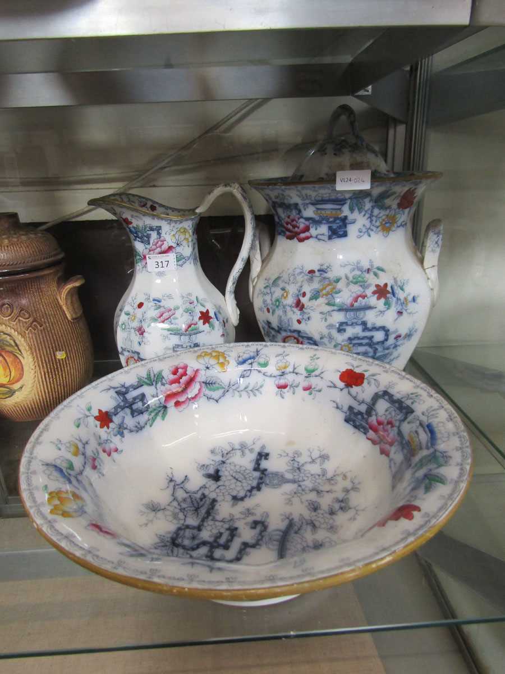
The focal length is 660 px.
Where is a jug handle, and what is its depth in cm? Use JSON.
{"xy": [245, 243], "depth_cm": 81.6}
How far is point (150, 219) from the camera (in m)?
0.765
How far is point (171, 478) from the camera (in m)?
0.680
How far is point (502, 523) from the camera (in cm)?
72.8
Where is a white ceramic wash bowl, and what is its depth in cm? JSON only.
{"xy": [245, 472], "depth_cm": 69.3}
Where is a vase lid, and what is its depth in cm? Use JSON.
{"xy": [340, 152], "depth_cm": 81.2}
